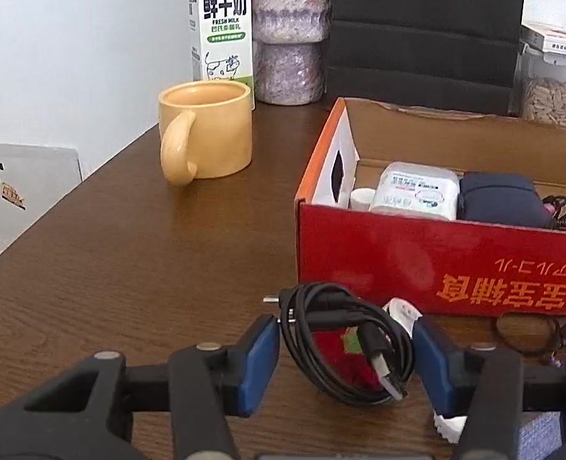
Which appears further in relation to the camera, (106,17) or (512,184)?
(106,17)

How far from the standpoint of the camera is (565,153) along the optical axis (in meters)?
0.42

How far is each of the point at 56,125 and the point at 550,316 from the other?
98.5cm

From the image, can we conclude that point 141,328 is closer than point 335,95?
Yes

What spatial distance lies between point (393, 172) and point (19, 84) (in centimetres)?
91.8

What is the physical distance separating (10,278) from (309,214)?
0.25 m

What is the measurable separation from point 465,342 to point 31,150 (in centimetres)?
103.0

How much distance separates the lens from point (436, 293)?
274 mm

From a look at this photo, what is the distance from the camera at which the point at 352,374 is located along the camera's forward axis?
0.21m

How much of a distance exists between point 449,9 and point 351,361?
507 millimetres

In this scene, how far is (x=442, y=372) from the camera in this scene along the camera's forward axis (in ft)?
0.35

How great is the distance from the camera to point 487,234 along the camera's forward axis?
242mm

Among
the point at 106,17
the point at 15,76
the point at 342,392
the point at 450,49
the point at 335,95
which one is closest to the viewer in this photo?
the point at 342,392

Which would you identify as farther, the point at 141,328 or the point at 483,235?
the point at 141,328

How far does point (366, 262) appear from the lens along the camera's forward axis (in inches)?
10.69

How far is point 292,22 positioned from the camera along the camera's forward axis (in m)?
0.59

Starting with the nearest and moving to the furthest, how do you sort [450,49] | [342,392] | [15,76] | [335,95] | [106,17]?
[342,392] → [450,49] → [335,95] → [106,17] → [15,76]

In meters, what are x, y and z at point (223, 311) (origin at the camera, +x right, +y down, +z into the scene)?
(-0.039, 0.053, 0.299)

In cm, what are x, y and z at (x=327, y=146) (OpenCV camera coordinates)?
(3.3, -6.2, 34.6)

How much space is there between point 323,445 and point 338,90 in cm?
51.7

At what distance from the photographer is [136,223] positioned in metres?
0.39

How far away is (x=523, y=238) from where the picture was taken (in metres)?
0.24

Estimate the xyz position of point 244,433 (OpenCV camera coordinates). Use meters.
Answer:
(-0.022, 0.102, 0.221)
